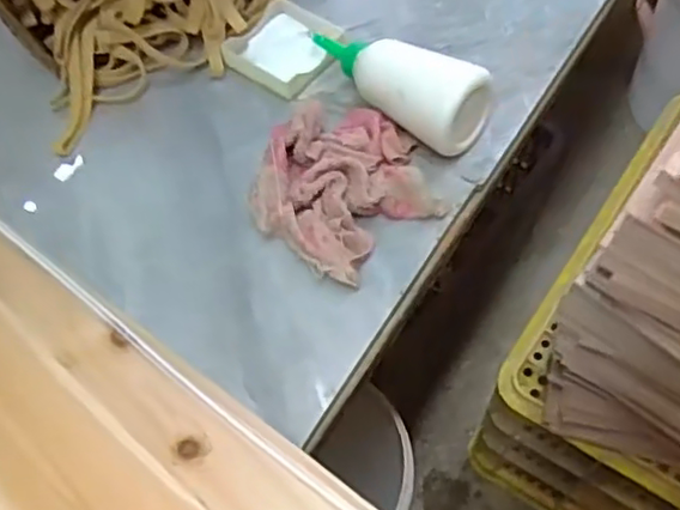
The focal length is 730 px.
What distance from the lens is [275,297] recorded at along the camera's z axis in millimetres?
503

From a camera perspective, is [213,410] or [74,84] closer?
[213,410]

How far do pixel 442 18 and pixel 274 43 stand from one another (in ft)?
0.468

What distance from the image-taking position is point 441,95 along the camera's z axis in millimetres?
514

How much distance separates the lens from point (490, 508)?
1.069 meters

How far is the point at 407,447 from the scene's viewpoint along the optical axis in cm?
76.6

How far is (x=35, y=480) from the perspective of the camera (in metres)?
0.430

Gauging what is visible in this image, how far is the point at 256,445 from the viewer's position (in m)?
0.434

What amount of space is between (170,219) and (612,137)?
1.050m

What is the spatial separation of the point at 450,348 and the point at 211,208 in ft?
2.172

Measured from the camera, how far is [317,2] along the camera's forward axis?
2.138ft

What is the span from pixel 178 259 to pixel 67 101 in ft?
0.546

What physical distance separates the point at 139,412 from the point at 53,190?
0.640ft

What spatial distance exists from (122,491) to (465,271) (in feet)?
2.527

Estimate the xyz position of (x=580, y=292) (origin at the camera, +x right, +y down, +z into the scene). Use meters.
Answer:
(0.214, 0.033, 0.642)

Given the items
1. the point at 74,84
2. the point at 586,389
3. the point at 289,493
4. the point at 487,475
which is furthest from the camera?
the point at 487,475

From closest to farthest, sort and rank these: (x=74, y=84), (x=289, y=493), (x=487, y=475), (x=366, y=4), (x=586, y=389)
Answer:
(x=289, y=493)
(x=74, y=84)
(x=366, y=4)
(x=586, y=389)
(x=487, y=475)

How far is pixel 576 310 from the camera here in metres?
0.663

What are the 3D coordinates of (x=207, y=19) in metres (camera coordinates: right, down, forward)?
(-0.104, -0.186, 0.606)

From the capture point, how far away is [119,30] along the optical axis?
592 millimetres

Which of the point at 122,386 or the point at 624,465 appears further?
the point at 624,465

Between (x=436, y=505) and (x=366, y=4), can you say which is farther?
(x=436, y=505)

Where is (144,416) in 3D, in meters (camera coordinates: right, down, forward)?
(-0.117, 0.097, 0.444)
